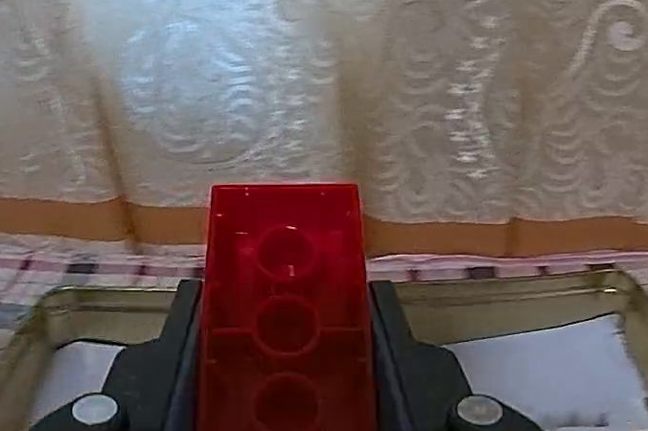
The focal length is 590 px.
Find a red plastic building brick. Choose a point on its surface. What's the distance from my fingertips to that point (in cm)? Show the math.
Where the fingertips would meet: at (285, 308), depth ≈ 12.9 cm
Red plastic building brick: at (287, 378), depth ≈ 9.6 cm
Forward = object depth - fingertip depth = 9.6 - 12.9 = -3.3 cm
Right of the fingertips ≈ 0.0 cm
Down from the fingertips ≈ 0.3 cm
Total distance = sqrt(forward^2 + right^2 + down^2) = sqrt((-3.3)^2 + 0.0^2 + 0.3^2) = 3.3 cm
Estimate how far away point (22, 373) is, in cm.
22.5
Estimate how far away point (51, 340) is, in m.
0.26
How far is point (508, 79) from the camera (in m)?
0.31
